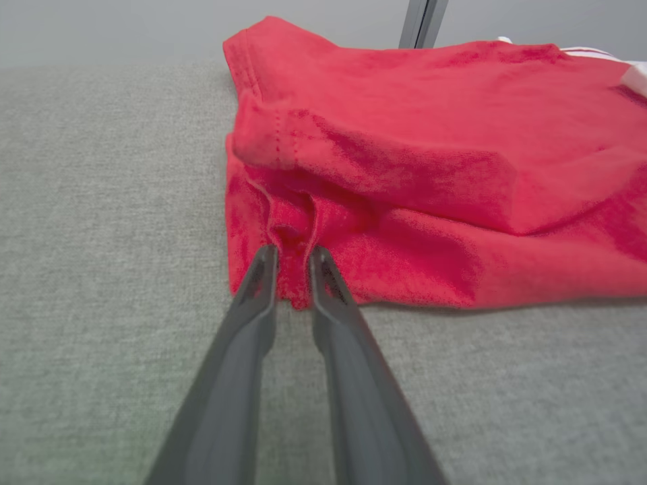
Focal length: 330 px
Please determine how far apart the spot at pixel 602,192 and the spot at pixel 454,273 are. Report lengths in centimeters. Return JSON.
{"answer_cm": 7.2}

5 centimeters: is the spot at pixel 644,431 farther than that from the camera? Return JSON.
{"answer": true}

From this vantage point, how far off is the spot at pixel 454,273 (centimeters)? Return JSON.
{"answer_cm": 11.2}

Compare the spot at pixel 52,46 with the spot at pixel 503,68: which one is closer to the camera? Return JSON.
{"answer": "spot at pixel 503,68"}

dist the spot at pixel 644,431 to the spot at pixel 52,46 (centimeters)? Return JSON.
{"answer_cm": 71.9}

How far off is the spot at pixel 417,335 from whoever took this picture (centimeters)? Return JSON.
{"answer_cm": 10.5}

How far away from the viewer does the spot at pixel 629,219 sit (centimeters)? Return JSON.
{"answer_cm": 12.6}

